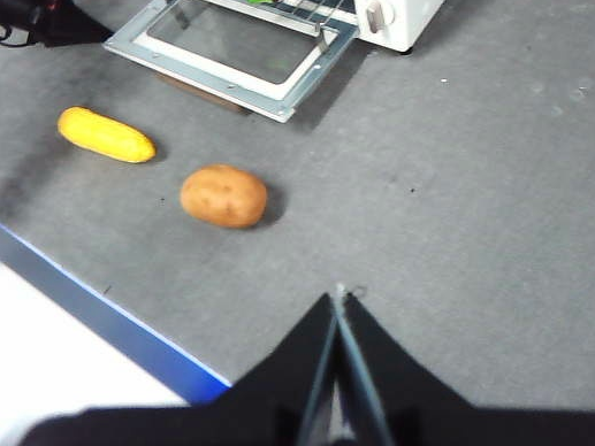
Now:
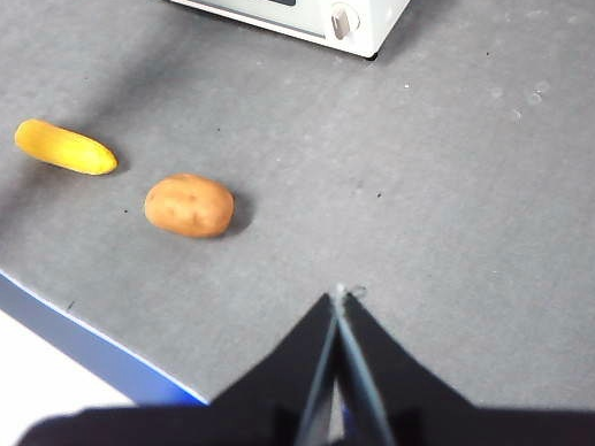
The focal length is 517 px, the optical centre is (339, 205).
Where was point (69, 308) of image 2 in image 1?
[106, 292]
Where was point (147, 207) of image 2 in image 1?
[184, 196]
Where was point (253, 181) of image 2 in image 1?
[287, 173]
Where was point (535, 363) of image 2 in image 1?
[569, 367]
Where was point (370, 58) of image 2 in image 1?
[404, 52]
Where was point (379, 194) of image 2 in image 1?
[412, 189]
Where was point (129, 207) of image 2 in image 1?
[166, 195]
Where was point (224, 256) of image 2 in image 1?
[257, 247]
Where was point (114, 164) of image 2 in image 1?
[152, 153]
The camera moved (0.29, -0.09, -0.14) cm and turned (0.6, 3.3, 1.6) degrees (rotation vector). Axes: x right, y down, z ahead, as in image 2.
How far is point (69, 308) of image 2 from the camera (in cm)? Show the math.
In image 1: (106, 292)
Lens distortion: small
With the camera's turn undone = (106, 292) rotated by (-0.6, -3.3, -1.6) degrees = (71, 307)
Shift in x = 71 - 69 = 2 px, too small to triangulate
Depth by eye ~ 52.0 cm
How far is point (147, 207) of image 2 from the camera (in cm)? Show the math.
In image 1: (184, 196)
Lens distortion: small
With the camera's turn undone = (184, 196) rotated by (-0.6, -3.3, -1.6) degrees = (151, 206)
Shift in x = 151 - 147 = 4 px, too small to triangulate
Depth by eye ~ 52.4 cm
